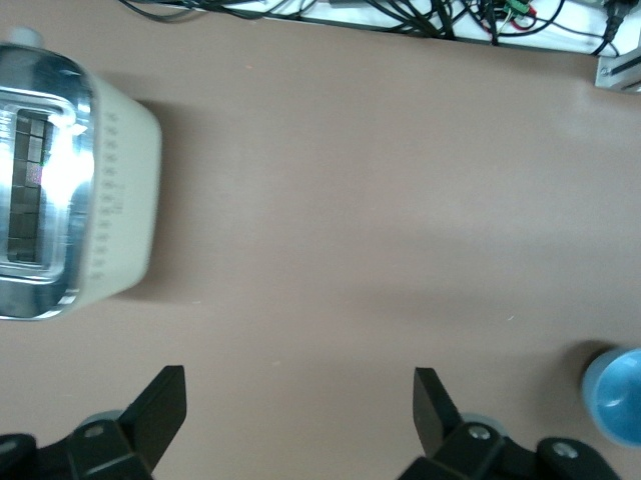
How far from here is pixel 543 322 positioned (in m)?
0.552

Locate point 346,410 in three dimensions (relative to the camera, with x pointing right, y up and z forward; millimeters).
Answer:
(32, -237, 550)

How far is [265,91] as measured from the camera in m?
0.517

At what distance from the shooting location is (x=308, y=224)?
1.739ft

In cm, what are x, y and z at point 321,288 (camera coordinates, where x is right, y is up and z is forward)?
(-0.4, -6.1, 53.7)

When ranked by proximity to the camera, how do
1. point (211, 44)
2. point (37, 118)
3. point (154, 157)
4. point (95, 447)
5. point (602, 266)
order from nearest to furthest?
point (95, 447)
point (37, 118)
point (154, 157)
point (211, 44)
point (602, 266)

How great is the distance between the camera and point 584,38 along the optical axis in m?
0.523

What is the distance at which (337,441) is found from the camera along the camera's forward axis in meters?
0.553

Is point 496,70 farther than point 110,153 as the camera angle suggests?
Yes

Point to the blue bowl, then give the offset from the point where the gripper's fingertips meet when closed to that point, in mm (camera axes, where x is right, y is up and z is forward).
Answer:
[616, 397], offset (430, -158, 388)

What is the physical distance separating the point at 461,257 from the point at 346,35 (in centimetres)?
34.0

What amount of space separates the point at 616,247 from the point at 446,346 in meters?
0.282

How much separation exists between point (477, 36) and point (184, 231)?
0.476m

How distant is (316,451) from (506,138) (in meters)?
0.515

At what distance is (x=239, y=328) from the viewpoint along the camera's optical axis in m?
0.537

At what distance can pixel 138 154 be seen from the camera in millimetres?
430

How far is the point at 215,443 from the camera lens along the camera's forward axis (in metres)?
0.547

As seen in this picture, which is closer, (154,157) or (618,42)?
(154,157)
